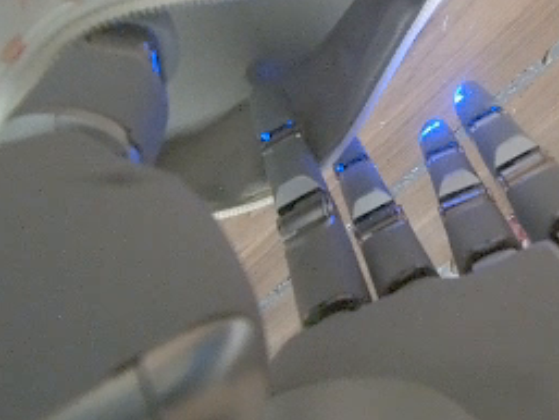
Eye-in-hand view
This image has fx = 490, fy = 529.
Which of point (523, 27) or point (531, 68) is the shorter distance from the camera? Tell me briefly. Should be point (523, 27).
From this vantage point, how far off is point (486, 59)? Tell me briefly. Depth: 25.0 cm.
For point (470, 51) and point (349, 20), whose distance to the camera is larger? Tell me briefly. Point (470, 51), I'd say.
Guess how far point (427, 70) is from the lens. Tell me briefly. Close to 23.9 cm.
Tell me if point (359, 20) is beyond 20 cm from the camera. No
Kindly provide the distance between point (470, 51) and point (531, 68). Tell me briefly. Approximately 6.5 cm.
